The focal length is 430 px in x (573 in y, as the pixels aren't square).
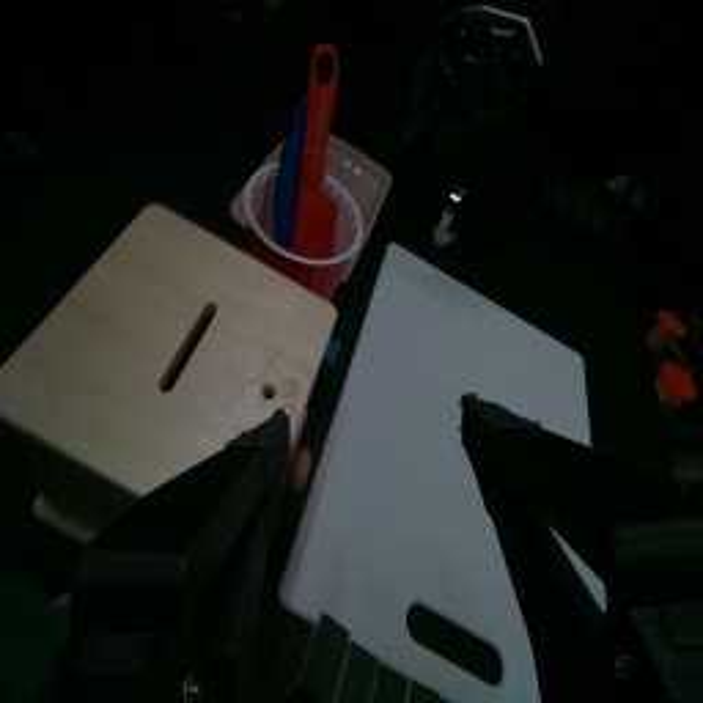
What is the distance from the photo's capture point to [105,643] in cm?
7.0

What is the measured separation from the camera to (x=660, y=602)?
70 millimetres

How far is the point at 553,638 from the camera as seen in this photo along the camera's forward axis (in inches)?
3.92

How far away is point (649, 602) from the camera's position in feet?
0.23

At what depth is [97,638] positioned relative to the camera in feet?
0.23

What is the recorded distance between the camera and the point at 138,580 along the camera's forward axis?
70mm
